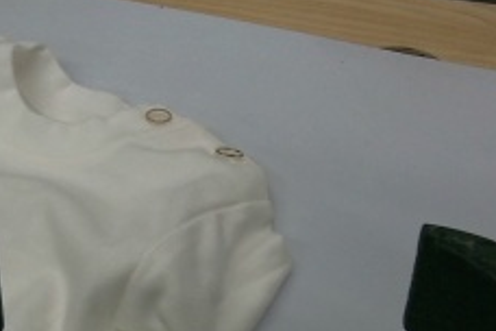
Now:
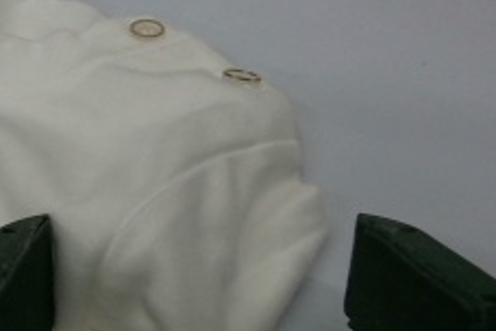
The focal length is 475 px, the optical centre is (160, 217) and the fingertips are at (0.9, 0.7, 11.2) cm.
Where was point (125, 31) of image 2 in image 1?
[142, 117]
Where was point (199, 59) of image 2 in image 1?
[197, 140]
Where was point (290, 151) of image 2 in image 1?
[263, 208]
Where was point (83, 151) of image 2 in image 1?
[113, 207]
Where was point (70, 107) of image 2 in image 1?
[101, 175]
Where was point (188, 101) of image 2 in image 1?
[189, 171]
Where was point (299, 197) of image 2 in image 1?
[269, 242]
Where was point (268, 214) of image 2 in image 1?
[247, 254]
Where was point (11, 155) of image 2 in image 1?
[61, 209]
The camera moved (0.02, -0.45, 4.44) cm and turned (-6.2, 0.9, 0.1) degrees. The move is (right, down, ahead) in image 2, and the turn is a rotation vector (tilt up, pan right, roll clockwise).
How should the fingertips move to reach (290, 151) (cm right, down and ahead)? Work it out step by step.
Same point in image 1: (263, 208)
Lens distortion: small
With the camera's turn undone = (263, 208) rotated by (6.2, -0.9, -0.1) degrees = (256, 156)
Shift in x = 256 - 290 = -34 px
Pixels from centre = 256 - 160 = 96 px
Depth = (focal length * move right - pixels from centre * move ahead) / shift = (475 * 0.02 - 96 * 4.44) / (-34) = (9.5 - 426.24) / (-34) = -416.74 / (-34) = 12.3 cm
Right of the camera = (x - centre x) * depth / focal length = (290 - 160) * 12.3 / 475 = 3.4 cm
Down from the camera = (y - centre y) * depth / focal length = (151 - 217) * 12.3 / 475 = -1.7 cm
Offset = (right, down, depth) - fingertips = (3.4, -1.7, 12.3) - (0.9, 0.7, 11.2) = (2.5, -2.4, 1.1) cm
Between the fingers? no
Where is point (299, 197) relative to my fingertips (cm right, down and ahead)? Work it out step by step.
Same point in image 1: (269, 242)
Lens distortion: small
With the camera's turn undone = (269, 242) rotated by (6.2, -0.9, -0.1) degrees = (261, 190)
Shift in x = 261 - 299 = -38 px
Pixels from centre = 261 - 160 = 101 px
Depth = (focal length * move right - pixels from centre * move ahead) / shift = (475 * 0.02 - 101 * 4.44) / (-38) = (9.5 - 448.44) / (-38) = -438.94 / (-38) = 11.6 cm
Right of the camera = (x - centre x) * depth / focal length = (299 - 160) * 11.6 / 475 = 3.4 cm
Down from the camera = (y - centre y) * depth / focal length = (197 - 217) * 11.6 / 475 = -0.5 cm
Offset = (right, down, depth) - fingertips = (3.4, -0.5, 11.6) - (0.9, 0.7, 11.2) = (2.5, -1.2, 0.4) cm
Between the fingers? maybe
